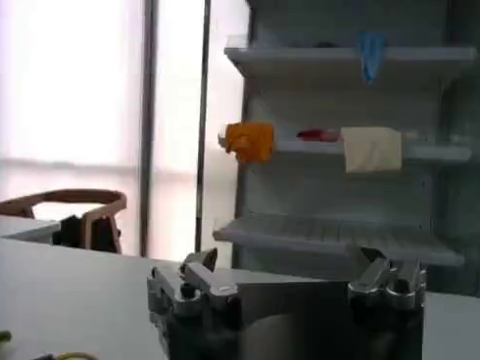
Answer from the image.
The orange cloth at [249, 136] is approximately 18 centimetres in width.
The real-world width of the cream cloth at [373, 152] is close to 19 centimetres.
